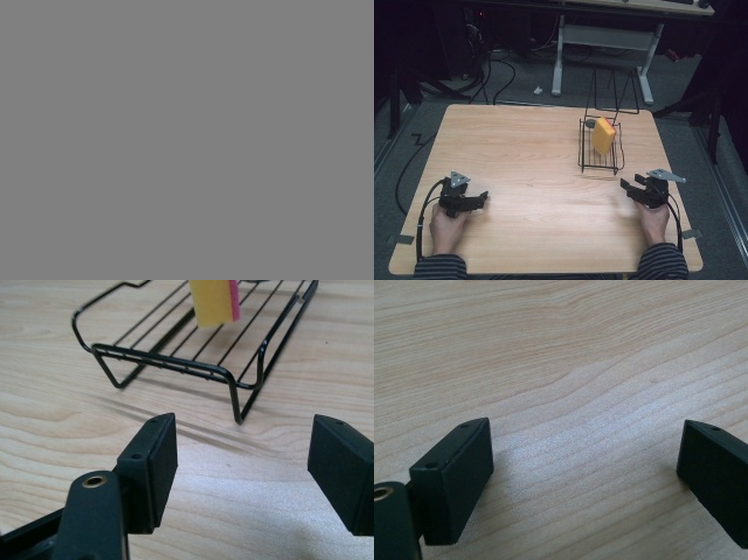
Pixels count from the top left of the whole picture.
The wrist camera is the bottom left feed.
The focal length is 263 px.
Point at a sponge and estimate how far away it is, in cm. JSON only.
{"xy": [214, 301], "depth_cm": 17.2}
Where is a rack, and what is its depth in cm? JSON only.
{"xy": [165, 362], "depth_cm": 15.1}
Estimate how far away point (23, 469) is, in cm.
17.8
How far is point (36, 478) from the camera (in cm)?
17.1
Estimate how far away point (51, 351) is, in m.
0.27
